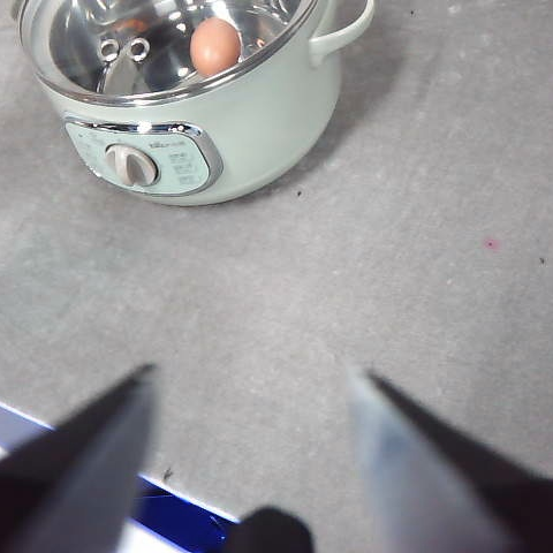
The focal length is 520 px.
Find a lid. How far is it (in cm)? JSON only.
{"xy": [108, 52], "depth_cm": 44.9}
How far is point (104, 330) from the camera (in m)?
0.421
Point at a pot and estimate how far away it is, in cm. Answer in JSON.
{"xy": [177, 137], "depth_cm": 35.6}
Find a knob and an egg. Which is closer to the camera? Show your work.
Knob: at (134, 167), depth: about 38.1 cm
Egg: at (216, 40), depth: about 42.6 cm
Compare the depths: 38.1 < 42.6
Answer: knob
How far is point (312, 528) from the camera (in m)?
0.330
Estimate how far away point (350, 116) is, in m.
0.475
